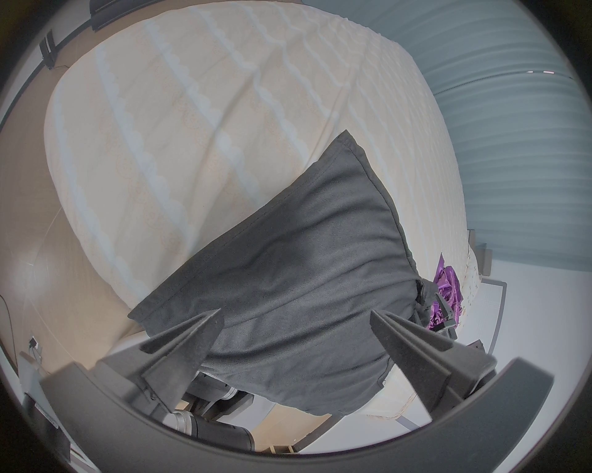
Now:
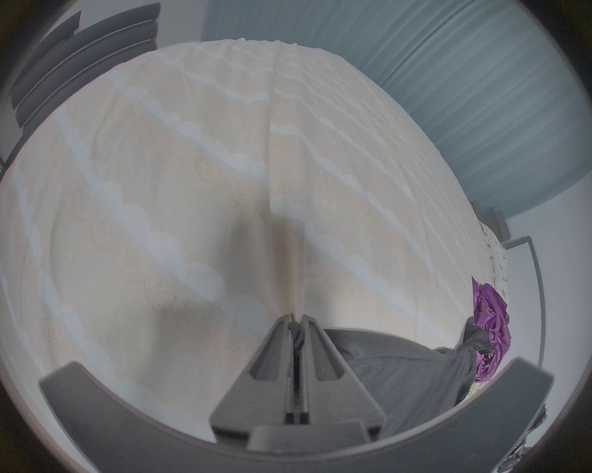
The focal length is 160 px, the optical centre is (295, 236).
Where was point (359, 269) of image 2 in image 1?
[377, 150]
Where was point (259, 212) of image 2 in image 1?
[350, 109]
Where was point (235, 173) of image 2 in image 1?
[345, 93]
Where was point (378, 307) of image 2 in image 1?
[380, 170]
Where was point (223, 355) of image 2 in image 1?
[332, 135]
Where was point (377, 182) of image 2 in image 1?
[395, 133]
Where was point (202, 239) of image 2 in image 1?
[334, 104]
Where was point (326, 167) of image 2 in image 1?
[375, 112]
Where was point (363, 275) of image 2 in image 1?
[378, 154]
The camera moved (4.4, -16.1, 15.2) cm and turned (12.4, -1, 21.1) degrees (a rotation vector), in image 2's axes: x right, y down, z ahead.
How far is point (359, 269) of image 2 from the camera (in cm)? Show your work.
Match in image 1: (377, 150)
Lens distortion: too large to triangulate
Depth: about 11.5 cm
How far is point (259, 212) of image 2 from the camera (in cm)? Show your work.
Match in image 1: (350, 109)
Lens distortion: too large to triangulate
Depth: about 9.7 cm
